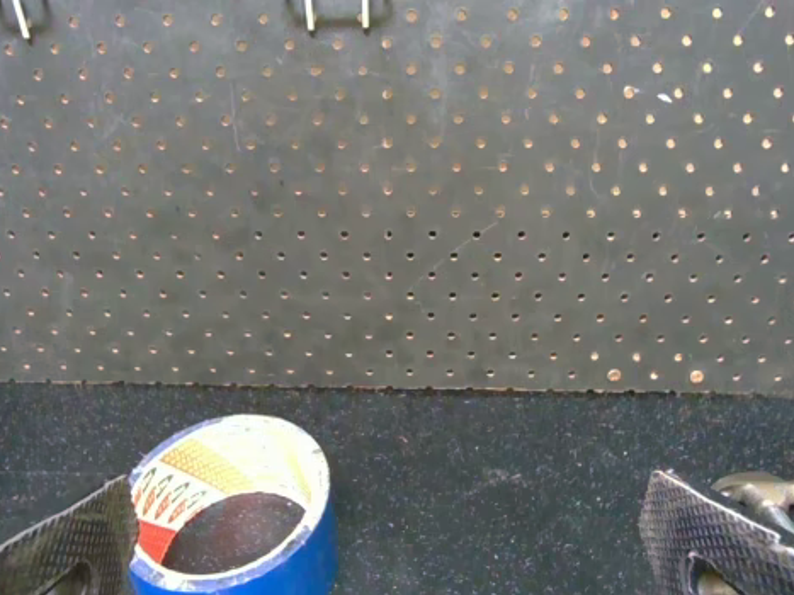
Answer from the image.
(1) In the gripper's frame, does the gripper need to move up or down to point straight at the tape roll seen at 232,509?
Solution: Shift down.
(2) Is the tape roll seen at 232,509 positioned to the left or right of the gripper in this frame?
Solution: Left, I think.
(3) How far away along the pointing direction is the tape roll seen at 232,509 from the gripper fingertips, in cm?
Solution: About 12.7 cm.
